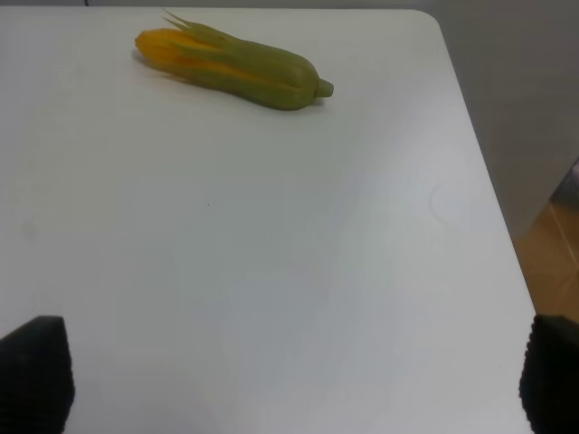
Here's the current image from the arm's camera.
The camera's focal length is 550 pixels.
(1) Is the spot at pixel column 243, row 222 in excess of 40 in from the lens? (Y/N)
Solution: N
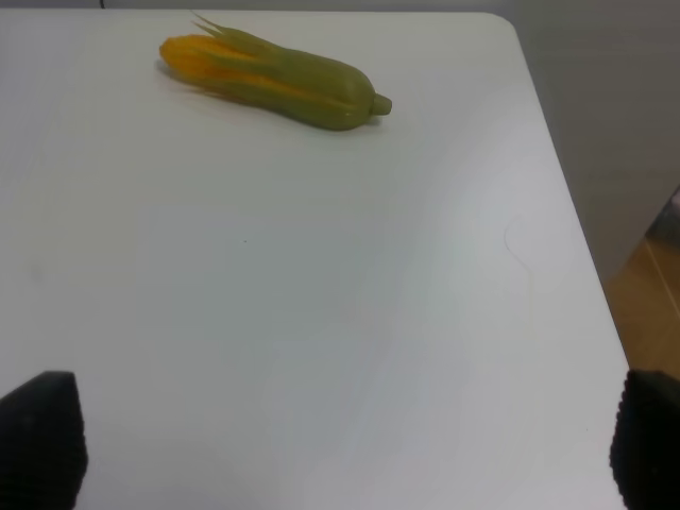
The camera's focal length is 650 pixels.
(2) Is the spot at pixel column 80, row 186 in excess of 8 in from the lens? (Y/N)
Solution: Y
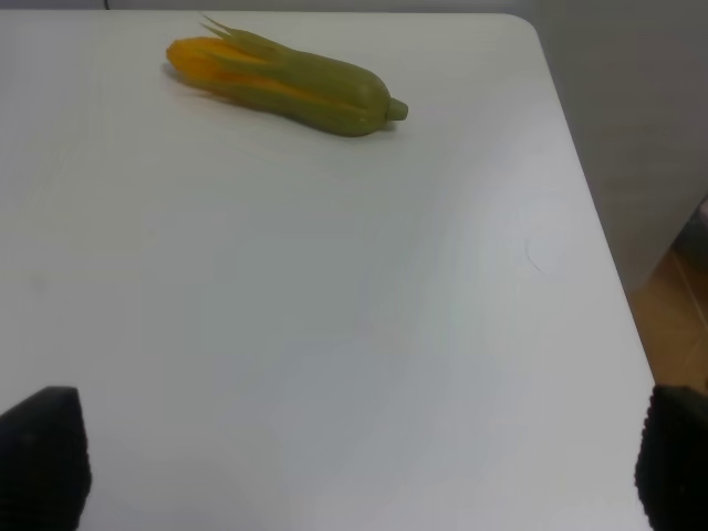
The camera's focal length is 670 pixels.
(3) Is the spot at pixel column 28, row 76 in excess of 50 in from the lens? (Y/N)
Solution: N
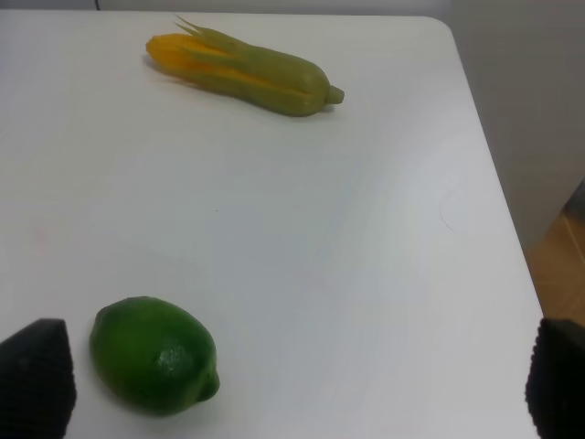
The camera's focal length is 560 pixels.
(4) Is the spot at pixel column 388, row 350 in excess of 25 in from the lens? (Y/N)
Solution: N
